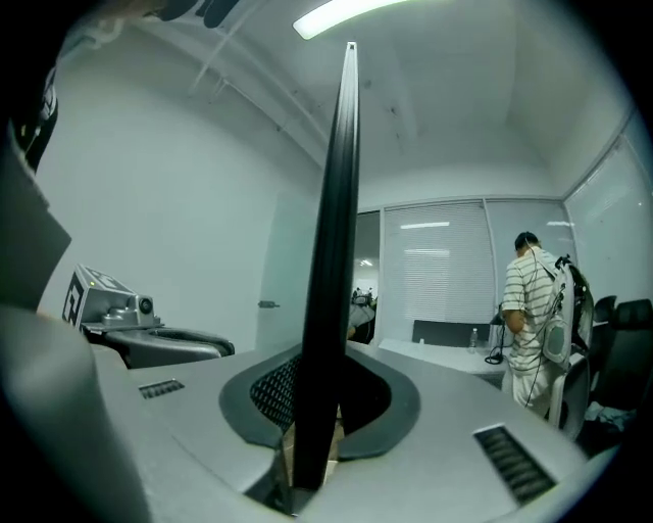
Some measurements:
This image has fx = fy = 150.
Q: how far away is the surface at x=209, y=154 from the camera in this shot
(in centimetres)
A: About 112.7 centimetres
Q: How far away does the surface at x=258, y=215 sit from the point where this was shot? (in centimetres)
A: About 162.5 centimetres
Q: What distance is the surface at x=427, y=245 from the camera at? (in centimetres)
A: About 153.2 centimetres
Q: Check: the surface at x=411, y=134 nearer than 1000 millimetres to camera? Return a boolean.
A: False
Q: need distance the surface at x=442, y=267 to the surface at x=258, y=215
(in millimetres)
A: About 2082 millimetres
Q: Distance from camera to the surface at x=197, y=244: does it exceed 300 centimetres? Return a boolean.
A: False
